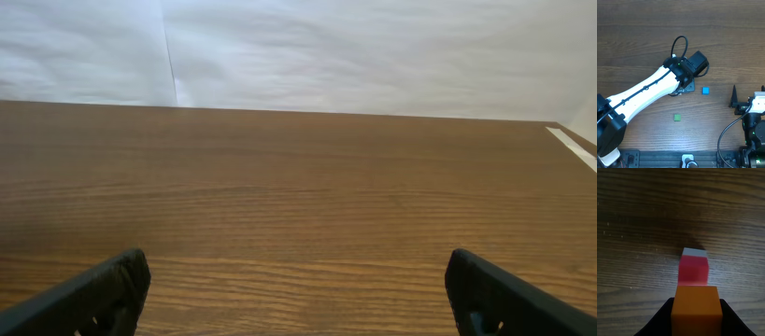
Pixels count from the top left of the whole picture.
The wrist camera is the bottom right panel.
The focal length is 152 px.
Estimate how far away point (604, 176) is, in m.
0.155
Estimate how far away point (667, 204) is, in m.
0.162
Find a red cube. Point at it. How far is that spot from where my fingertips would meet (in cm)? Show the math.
Where the fingertips would meet: at (695, 308), depth ≈ 9.7 cm
Red cube: at (693, 269), depth ≈ 12.8 cm
Forward = object depth − fingertip depth = 12.8 − 9.7 = 3.1 cm
Right of the fingertips ≈ -0.1 cm
Down from the fingertips ≈ -2.1 cm
Straight-line distance = √(forward² + right² + down²) = √(3.1² + (-0.1)² + (-2.1)²) = 3.7 cm
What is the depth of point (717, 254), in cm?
17.7
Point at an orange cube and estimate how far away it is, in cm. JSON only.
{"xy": [696, 302], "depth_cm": 8.7}
